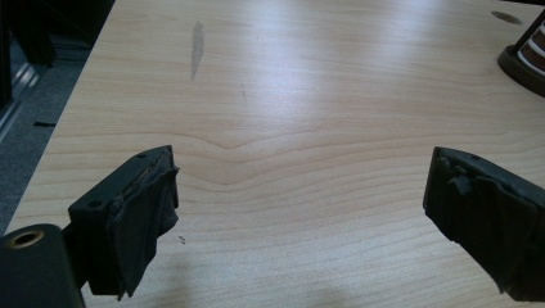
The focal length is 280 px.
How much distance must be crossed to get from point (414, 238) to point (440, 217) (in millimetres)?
60

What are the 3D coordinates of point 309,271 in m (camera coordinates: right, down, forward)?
(0.016, 0.051, 0.121)

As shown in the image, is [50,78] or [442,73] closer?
[442,73]

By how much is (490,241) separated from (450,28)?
0.390 m

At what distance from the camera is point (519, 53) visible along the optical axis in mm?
291

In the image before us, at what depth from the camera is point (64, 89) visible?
1.144m

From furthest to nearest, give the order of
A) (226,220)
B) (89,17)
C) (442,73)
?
(89,17), (442,73), (226,220)

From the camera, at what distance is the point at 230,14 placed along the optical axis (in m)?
0.281

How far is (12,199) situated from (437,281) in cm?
108.7

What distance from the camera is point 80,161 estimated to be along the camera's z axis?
0.139 m

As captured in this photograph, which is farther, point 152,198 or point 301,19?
point 301,19

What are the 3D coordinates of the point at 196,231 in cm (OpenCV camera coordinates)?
(-3.4, 3.5, 12.5)

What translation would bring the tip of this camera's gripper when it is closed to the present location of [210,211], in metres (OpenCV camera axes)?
(-0.039, 0.020, 0.019)

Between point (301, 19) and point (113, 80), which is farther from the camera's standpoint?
point (301, 19)

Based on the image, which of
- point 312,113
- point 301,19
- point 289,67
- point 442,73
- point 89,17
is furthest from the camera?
point 89,17

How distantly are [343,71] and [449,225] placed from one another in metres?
0.184

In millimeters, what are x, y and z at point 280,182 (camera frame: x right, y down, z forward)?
(4, 15, 150)

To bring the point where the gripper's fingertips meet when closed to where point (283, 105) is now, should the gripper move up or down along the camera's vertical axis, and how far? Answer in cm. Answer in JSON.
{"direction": "up", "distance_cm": 4.1}

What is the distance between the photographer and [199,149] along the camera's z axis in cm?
15.7

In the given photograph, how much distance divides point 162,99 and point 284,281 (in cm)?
13.4

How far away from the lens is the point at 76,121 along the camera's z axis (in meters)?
0.157

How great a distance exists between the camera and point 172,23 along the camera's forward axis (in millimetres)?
250

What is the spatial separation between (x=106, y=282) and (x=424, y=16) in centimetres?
45.7

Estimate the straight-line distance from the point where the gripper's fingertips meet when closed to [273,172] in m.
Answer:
0.042

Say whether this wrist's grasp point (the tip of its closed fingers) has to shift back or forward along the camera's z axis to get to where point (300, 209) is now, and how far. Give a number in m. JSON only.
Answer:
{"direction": "forward", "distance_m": 0.028}

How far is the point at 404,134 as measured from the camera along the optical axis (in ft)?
0.643

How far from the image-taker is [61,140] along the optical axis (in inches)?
5.75
